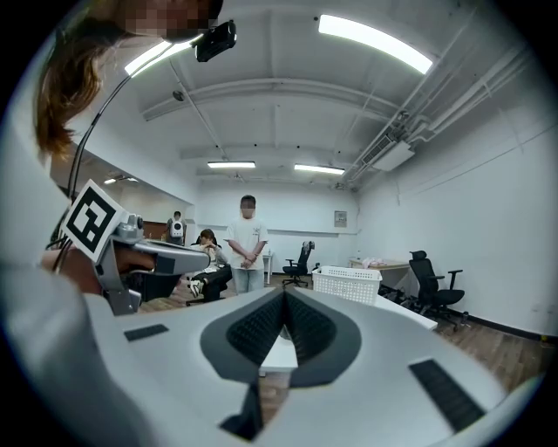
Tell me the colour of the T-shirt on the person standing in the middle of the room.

The T-shirt is white.

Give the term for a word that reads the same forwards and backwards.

A palindrome

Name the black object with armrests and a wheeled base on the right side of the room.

It is an office chair.

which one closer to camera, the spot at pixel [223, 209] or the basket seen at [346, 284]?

The basket seen at [346, 284].

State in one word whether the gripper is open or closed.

Closed

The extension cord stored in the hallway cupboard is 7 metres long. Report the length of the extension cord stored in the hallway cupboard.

The extension cord is 7 metres long.

